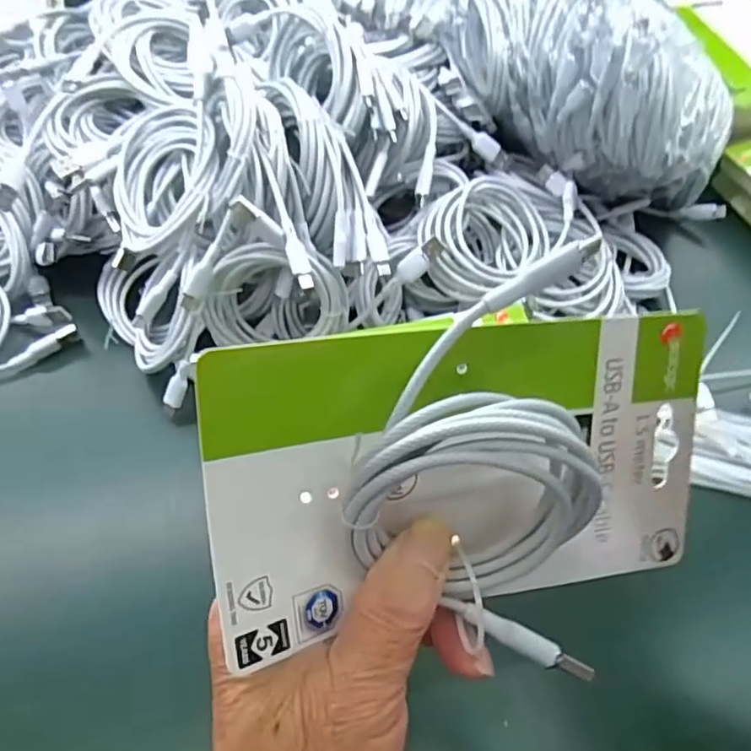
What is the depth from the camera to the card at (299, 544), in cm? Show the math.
Edges: (205, 515), (692, 448)
Real size parallel to the image plane ≈ 15.8 cm
Size in pixels = √((692 - 205)² + (515 - 448)²) = 492 px
Focal length ≈ 650 px
Depth = focal length × real size / size in pixels = 650 × 15.8 / 492 = 20.9 cm
